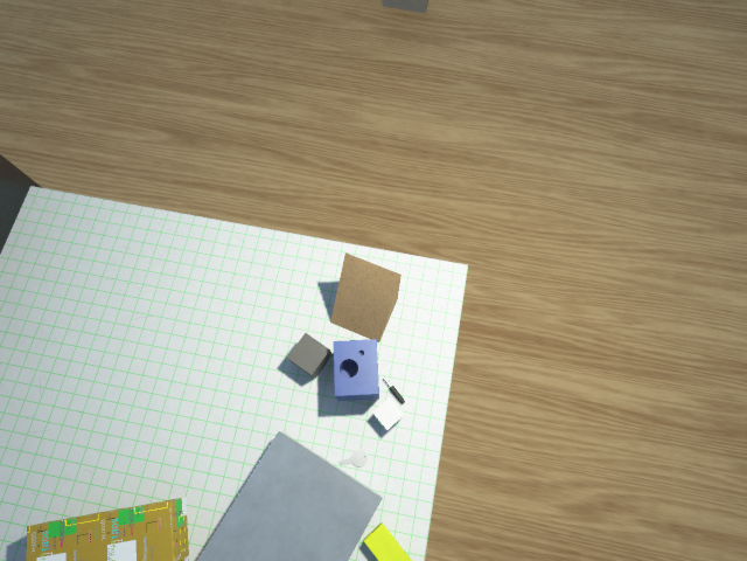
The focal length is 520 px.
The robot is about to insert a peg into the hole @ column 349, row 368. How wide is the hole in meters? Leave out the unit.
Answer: 0.026
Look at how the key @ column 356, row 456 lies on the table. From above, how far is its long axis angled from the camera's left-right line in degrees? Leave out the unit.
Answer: 31
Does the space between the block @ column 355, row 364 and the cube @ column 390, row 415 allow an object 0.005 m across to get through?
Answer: yes
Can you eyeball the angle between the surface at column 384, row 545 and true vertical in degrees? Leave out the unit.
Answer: 90
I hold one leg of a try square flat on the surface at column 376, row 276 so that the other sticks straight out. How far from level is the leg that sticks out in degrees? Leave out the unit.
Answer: 31
